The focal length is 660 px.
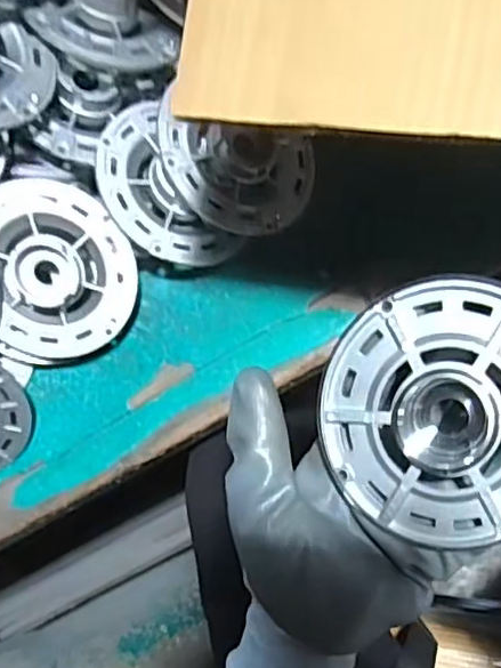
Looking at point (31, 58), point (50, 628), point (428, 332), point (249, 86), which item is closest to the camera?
point (428, 332)

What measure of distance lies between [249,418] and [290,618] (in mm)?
91

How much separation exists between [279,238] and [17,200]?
0.17 meters

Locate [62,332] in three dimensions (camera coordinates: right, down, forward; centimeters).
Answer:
(-12.8, 0.5, 49.9)

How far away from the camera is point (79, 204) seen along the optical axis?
48.9cm

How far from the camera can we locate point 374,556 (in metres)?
0.27

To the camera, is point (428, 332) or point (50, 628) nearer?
point (428, 332)

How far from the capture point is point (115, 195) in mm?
488

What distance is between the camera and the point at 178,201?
0.49 meters

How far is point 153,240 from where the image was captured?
0.49 m

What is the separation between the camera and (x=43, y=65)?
19.26 inches

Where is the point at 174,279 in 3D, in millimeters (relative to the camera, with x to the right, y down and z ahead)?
(-53, -35, 531)

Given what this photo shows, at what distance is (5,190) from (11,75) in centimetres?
6.6

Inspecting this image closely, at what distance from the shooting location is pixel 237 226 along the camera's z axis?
49.1 cm

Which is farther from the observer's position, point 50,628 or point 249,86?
point 50,628

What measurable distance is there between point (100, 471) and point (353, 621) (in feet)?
0.91

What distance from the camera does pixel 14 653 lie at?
1.19m

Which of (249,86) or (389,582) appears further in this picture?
(249,86)

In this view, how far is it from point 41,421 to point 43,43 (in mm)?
247

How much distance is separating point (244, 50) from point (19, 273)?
0.794 feet

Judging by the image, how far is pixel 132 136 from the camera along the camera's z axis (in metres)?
0.51

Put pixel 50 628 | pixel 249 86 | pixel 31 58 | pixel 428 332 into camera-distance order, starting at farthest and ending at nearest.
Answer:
pixel 50 628
pixel 31 58
pixel 249 86
pixel 428 332

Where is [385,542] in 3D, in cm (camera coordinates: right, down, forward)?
(5.9, 9.2, 27.5)
